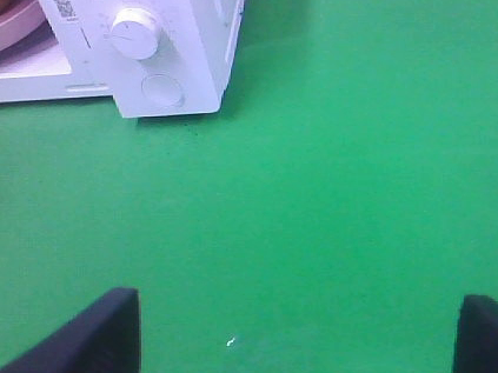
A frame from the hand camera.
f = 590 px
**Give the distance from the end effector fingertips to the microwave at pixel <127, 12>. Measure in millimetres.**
387

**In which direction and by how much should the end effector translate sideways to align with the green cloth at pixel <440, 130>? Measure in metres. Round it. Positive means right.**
0.13

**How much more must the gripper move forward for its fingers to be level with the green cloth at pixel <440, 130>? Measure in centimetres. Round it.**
39

